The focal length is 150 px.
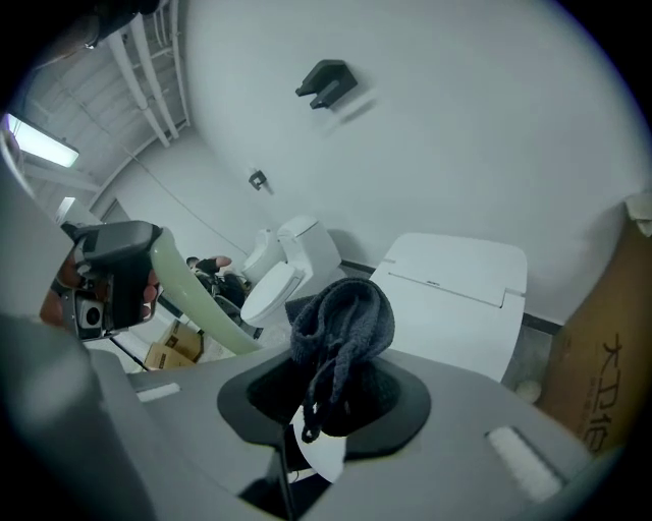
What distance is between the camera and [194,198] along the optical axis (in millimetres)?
1765

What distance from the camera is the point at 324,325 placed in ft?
0.271

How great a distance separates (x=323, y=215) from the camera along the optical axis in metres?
1.067

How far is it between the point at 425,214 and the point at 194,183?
2843mm

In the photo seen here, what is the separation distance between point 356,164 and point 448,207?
39.7cm

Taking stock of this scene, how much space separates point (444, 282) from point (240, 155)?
71.33 inches

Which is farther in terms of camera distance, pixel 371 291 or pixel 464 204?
pixel 464 204

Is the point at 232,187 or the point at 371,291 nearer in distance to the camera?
the point at 371,291

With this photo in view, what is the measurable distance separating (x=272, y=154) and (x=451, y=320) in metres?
1.261

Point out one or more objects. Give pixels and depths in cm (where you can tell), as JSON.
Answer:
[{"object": "toilet brush", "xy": [191, 293]}, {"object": "bunched dark blue cloth", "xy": [342, 317], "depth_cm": 8.9}]

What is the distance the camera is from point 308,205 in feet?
3.619

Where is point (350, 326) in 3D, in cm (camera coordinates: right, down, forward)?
(1.4, 3.6, 8.6)

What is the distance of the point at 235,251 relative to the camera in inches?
88.78

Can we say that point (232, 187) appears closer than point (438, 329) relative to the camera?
No

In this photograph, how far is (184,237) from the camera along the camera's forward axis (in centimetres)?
179.7

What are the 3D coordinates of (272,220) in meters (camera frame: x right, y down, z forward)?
(-0.772, -0.636, 2.064)

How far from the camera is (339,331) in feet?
0.275

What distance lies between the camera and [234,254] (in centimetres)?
225.5
